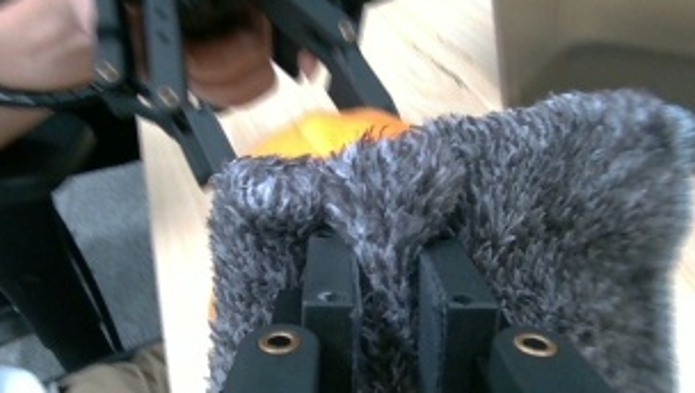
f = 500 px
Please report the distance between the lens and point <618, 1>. around 342mm
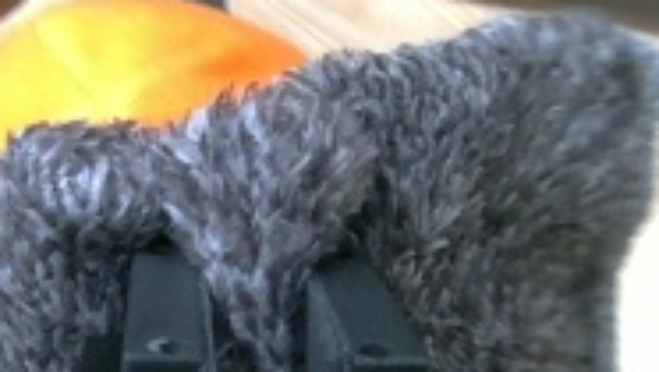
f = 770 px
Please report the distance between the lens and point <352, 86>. around 94mm
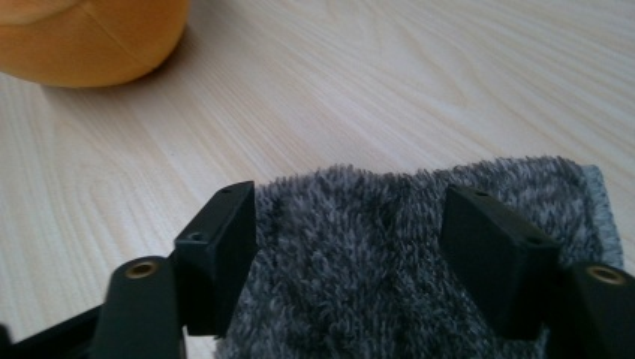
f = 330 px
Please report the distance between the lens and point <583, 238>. around 103mm
